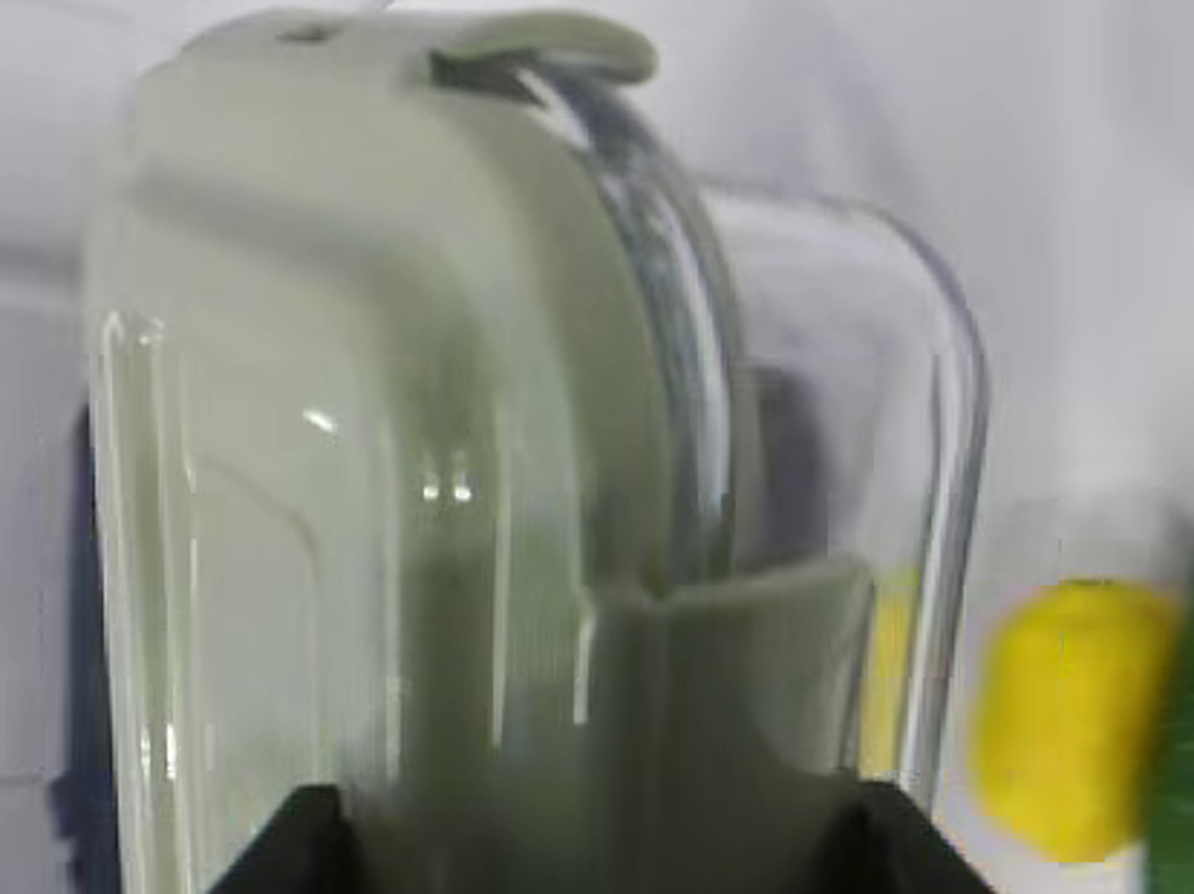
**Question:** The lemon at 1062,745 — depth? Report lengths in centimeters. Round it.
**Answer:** around 32 centimeters

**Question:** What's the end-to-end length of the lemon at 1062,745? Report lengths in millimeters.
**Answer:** around 63 millimeters

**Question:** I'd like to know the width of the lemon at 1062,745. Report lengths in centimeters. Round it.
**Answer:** around 4 centimeters

